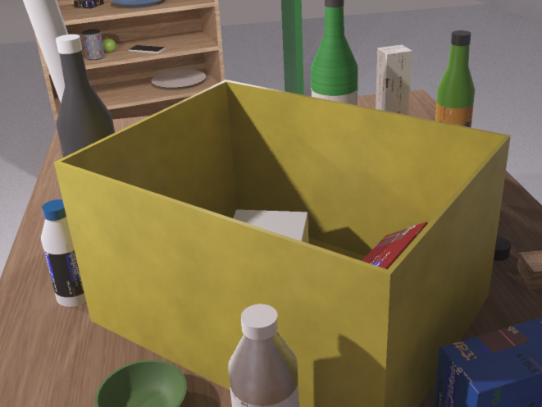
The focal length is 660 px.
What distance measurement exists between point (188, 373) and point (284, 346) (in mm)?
220

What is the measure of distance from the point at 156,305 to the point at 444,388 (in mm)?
313

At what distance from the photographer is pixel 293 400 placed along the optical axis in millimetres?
564

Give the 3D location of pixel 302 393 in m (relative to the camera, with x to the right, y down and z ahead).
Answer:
(0.030, 0.184, 0.637)

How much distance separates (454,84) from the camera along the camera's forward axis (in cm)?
105.1

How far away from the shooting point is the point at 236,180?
99.3 cm

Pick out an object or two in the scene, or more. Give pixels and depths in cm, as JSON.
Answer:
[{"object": "bowl", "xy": [141, 395], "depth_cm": 70.4}, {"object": "bottle", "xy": [61, 255], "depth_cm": 81.0}, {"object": "block", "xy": [539, 267], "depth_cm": 82.5}]

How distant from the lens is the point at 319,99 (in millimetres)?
838

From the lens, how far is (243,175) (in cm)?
97.8

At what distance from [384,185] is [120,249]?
34.0cm

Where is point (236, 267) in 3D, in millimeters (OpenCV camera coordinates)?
(-32, 59, 611)

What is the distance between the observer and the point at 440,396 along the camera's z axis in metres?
0.621

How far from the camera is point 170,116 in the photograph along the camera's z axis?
0.842 m

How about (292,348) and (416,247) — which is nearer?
(416,247)

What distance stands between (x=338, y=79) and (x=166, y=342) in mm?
506

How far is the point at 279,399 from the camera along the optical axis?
54.9cm
